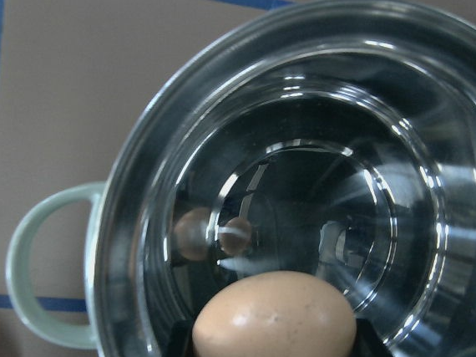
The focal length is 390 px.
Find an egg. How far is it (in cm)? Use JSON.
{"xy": [274, 334], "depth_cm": 13.5}
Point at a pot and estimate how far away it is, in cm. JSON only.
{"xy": [336, 125], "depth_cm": 25.7}
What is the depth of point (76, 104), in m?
0.276
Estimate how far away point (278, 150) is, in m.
0.263
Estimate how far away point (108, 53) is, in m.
0.277
